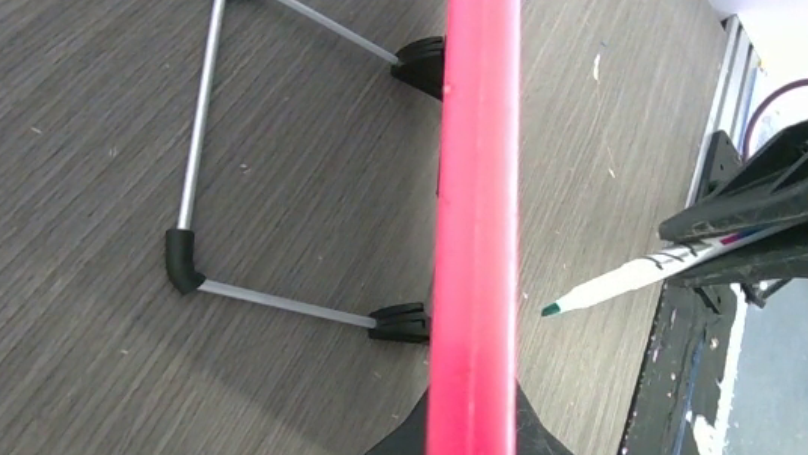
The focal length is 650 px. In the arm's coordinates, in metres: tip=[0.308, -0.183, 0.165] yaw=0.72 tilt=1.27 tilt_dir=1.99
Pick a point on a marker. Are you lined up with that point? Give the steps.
Marker: pixel (617, 282)
Where the gripper would land if lowered vertically: (206, 430)
Gap right in the picture: about 0.084 m
Gap up in the picture: about 0.047 m
Picture right, in the arm's axes = (cos(yaw), sin(yaw)) = (cos(0.72), sin(0.72)) = (0.752, 0.659)
Picture up, in the arm's axes = (-sin(yaw), cos(yaw)) = (-0.659, 0.752)
Move = gap right * picture right + gap up * picture up = 0.084 * (0.752, 0.659) + 0.047 * (-0.659, 0.752) = (0.032, 0.091) m
Target = tip + move = (0.308, -0.183) + (0.032, 0.091) = (0.340, -0.092) m
Length of the move = sqrt(0.032^2 + 0.091^2) = 0.096 m
Lined up (within 0.02 m)? 0.096 >= 0.02, so no
